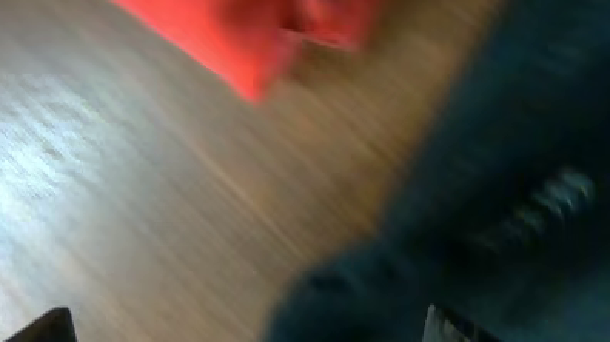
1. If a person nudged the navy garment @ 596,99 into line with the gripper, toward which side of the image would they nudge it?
left
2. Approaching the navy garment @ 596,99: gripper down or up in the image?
up
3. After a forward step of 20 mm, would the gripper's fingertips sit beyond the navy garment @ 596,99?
no
